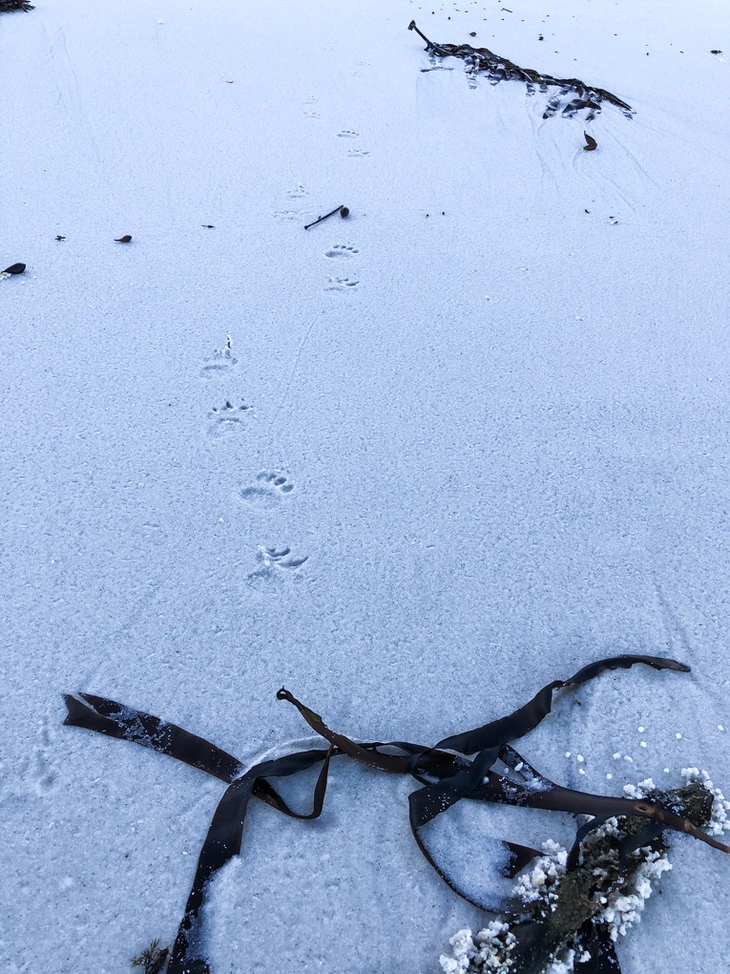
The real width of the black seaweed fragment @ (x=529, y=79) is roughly 0.2 metres.
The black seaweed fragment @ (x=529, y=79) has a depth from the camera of 3.2 metres.
